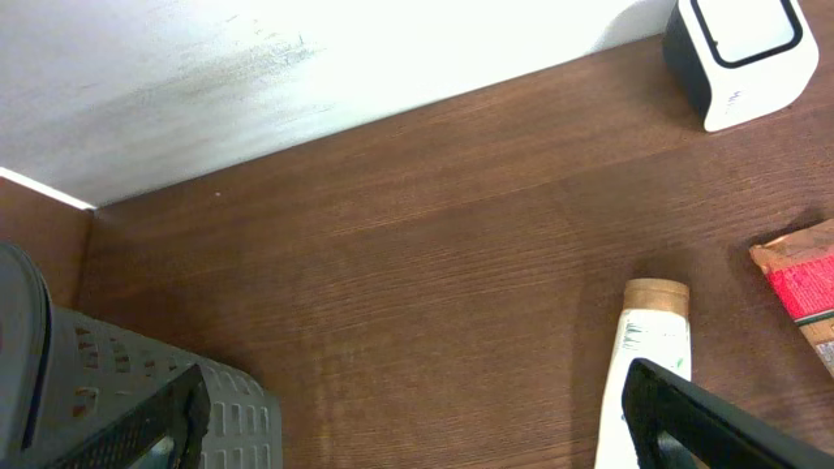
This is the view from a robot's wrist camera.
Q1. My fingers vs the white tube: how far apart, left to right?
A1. Right 18.6 centimetres

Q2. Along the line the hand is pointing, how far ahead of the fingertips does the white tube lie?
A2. ~19.5 centimetres

